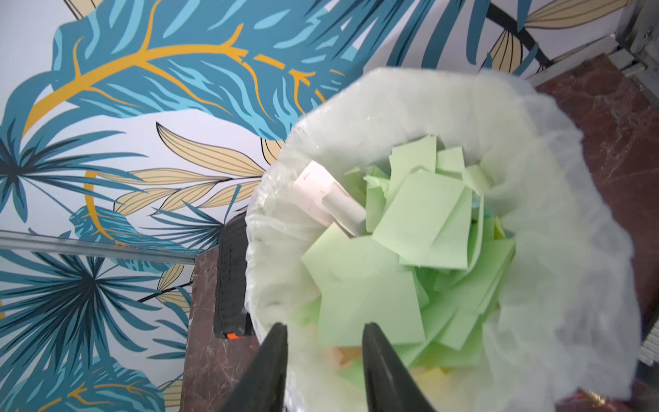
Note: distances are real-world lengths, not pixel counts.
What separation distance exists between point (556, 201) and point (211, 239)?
85.9 cm

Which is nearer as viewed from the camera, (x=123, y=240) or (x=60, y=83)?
(x=60, y=83)

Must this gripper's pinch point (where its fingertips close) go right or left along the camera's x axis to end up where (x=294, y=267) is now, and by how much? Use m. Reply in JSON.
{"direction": "left", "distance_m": 0.031}

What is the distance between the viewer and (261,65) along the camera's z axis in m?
0.319

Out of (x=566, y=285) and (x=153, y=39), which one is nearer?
(x=566, y=285)

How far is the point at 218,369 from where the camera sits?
25.05 inches

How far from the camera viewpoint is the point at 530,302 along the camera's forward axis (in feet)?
0.336

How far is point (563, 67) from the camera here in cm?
35.0

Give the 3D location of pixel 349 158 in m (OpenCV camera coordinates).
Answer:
(0.029, -0.048, 0.265)

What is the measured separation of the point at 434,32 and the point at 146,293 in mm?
1011

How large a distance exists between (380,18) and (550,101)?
24.9 cm

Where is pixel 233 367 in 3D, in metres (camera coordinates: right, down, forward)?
(-0.238, 0.401, 0.603)

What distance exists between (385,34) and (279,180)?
0.237 metres

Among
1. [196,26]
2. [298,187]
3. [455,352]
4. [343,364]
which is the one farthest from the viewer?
[196,26]

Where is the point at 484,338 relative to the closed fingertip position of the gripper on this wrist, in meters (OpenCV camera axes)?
(0.080, 0.013, 0.021)

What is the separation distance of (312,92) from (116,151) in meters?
0.366

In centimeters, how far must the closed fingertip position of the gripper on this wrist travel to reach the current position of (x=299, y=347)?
9.4

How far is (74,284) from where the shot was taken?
2.140ft

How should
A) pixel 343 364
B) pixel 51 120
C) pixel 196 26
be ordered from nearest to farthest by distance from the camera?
1. pixel 343 364
2. pixel 196 26
3. pixel 51 120

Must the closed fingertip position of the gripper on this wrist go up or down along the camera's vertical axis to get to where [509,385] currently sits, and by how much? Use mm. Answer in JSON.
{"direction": "down", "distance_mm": 18}

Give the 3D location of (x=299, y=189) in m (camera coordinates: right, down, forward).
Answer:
(-0.026, -0.013, 0.243)

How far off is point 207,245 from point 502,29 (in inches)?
36.44

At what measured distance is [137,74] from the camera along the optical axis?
30.7cm

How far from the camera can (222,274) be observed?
605mm

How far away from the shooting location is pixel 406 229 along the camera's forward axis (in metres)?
0.202

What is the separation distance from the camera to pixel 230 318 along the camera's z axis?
0.538m

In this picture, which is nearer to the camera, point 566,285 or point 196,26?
point 566,285
